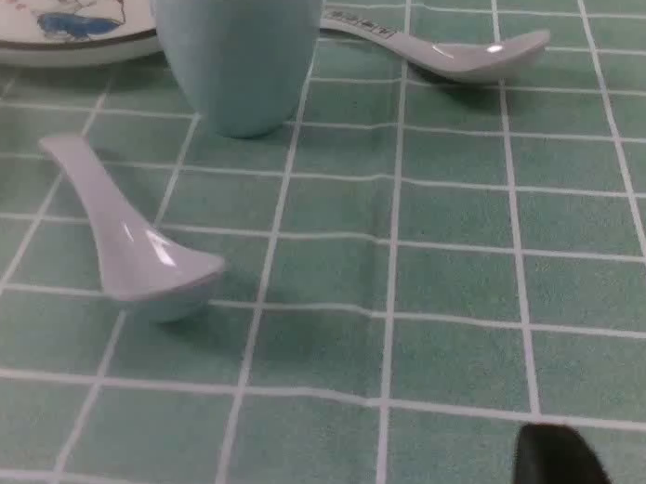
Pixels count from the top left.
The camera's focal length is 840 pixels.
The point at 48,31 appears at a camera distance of 17.6 in.
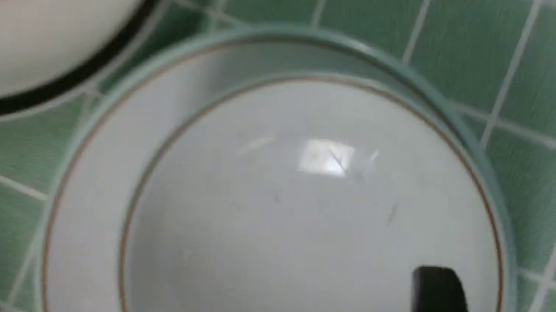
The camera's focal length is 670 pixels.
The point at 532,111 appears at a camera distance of 9.1 in.
